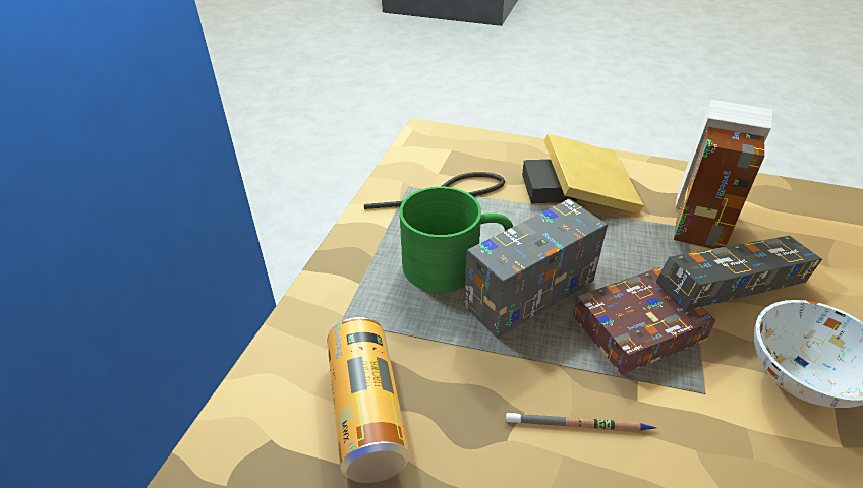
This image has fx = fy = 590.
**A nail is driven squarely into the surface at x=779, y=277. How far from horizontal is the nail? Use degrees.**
Approximately 0 deg.

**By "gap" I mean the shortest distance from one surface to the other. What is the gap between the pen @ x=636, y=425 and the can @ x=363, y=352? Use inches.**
Approximately 3.6 in.

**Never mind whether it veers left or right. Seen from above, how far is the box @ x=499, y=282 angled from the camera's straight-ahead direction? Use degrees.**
Approximately 55 deg.

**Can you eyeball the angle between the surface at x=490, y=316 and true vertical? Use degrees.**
Approximately 0 deg.

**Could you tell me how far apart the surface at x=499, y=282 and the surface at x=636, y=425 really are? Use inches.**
Approximately 6.5 in.

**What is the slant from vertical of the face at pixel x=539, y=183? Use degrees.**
Approximately 88 deg.

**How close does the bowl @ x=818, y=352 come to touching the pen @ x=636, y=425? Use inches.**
Approximately 4.3 in.

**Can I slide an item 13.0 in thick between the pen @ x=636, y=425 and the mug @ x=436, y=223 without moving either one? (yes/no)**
No.

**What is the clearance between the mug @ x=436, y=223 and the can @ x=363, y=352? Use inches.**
Approximately 3.4 in.

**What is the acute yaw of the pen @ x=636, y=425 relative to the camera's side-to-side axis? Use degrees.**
Approximately 5 deg.

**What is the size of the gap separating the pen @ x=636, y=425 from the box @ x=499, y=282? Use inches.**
Approximately 3.3 in.

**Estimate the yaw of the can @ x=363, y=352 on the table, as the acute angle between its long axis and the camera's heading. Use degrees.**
Approximately 12 deg.

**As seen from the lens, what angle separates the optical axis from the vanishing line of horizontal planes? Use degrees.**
Approximately 41 deg.

